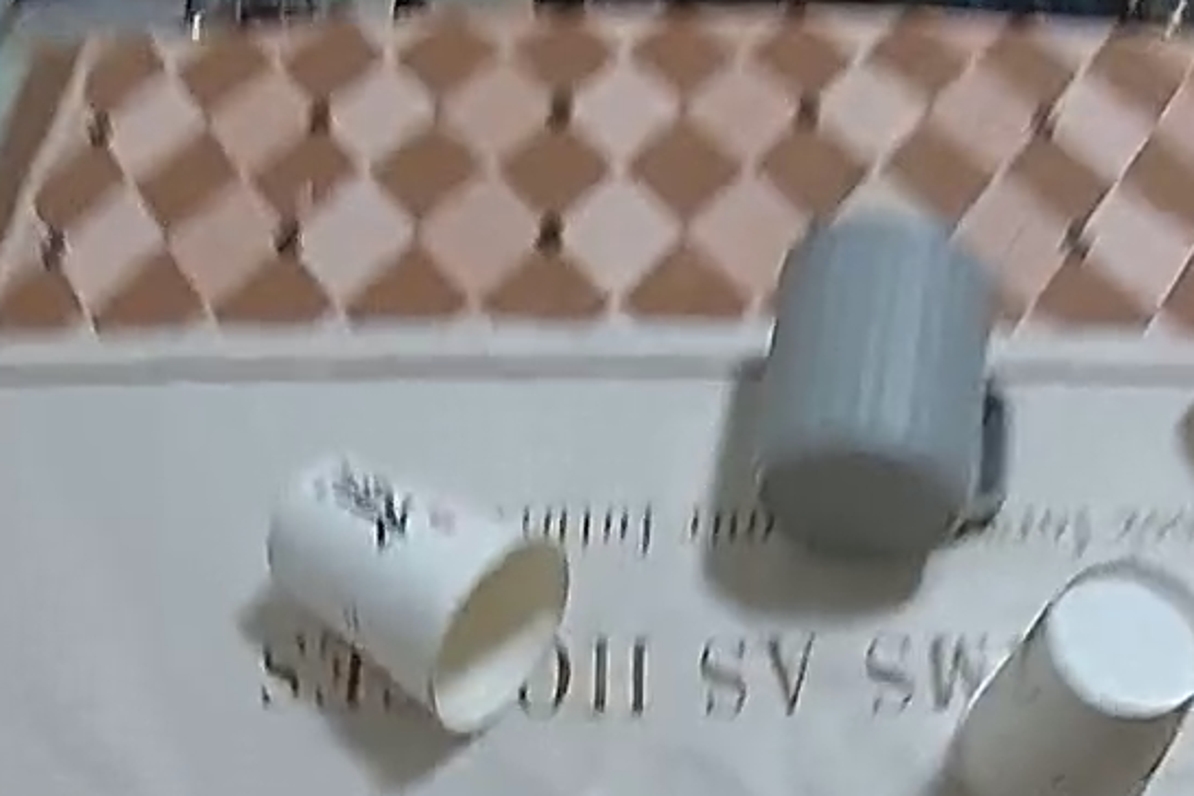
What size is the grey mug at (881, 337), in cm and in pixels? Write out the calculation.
Real span ~ 13.4 cm
Edge pixels: (881, 213), (881, 554)
Span in pixels = 554 - 213 = 341 px
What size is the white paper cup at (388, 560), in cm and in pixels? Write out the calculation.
Real span ~ 11.5 cm
Edge pixels: (285, 491), (534, 657)
Span in pixels = sqrt((534 - 285)**2 + (657 - 491)**2) = 299 px
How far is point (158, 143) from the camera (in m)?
0.673
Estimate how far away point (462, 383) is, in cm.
58.1
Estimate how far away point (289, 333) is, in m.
0.597
